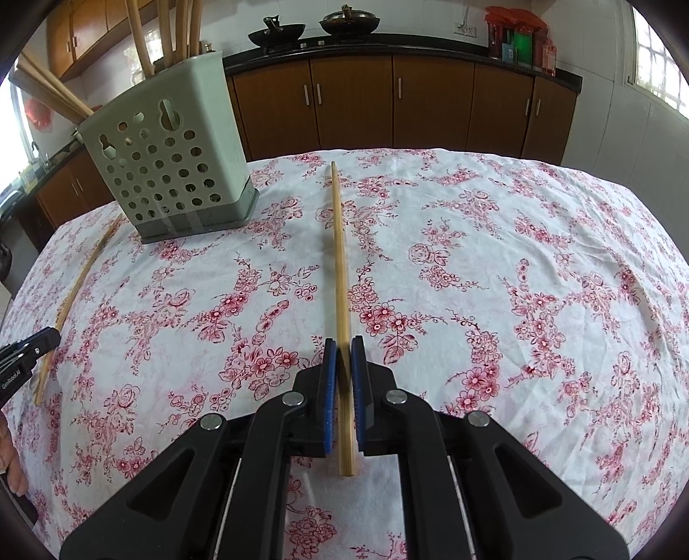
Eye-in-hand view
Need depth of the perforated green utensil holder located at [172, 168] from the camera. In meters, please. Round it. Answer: 0.16 m
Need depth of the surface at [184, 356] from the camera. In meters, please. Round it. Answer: 0.13 m
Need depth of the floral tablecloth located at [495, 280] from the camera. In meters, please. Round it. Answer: 0.15 m
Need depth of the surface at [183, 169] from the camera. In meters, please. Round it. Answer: 0.16 m
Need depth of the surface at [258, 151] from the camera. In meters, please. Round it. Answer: 1.23 m
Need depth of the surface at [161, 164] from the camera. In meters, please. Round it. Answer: 0.15 m
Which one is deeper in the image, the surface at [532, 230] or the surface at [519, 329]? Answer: the surface at [532, 230]
